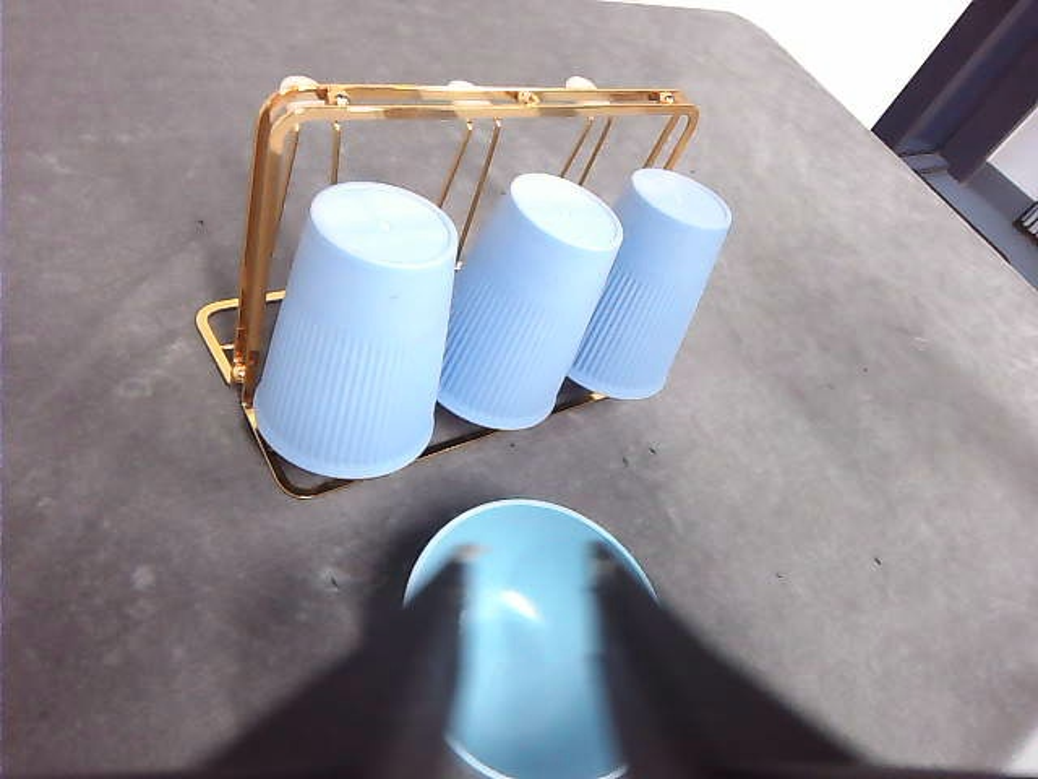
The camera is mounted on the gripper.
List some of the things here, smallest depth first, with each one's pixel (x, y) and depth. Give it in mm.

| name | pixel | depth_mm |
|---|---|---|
| light blue ribbed cup | [347, 388] | 289 |
| light blue ribbed cup | [529, 286] | 314 |
| light blue ribbed cup | [675, 228] | 340 |
| gold metal cup rack | [232, 331] | 399 |

